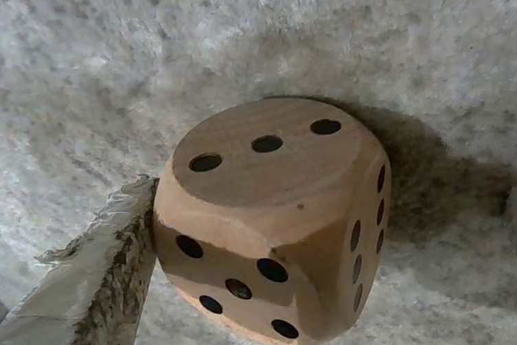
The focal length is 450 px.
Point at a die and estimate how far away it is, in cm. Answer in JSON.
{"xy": [270, 211], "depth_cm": 9.1}
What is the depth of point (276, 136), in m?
0.109
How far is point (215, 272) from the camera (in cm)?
10.4
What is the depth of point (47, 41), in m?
0.146
